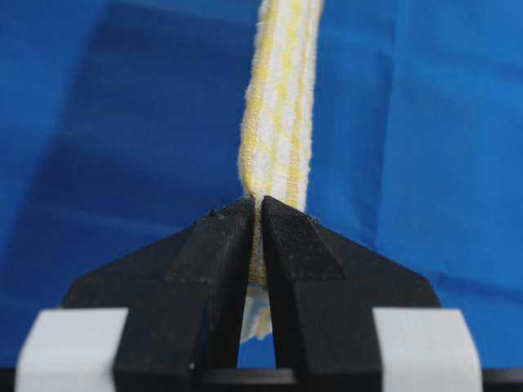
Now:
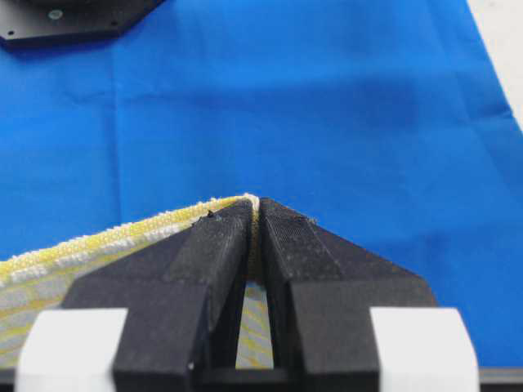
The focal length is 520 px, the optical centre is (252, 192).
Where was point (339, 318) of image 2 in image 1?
on the gripper
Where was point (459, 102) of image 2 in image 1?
out of view
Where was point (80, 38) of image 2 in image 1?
out of view
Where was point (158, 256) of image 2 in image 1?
on the gripper
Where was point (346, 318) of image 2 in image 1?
on the gripper
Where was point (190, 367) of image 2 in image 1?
on the gripper
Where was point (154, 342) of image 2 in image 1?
on the gripper
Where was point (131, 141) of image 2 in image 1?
out of view
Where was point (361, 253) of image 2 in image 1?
on the gripper
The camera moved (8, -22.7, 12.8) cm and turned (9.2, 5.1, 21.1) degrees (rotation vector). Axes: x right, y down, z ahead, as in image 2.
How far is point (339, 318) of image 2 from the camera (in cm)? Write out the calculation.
Match in image 1: it moves with the camera, so can't triangulate
Estimated depth ≈ 8.8 cm
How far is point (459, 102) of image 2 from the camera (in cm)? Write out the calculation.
Match in image 1: out of view, so can't triangulate
Estimated depth ≈ 38.4 cm
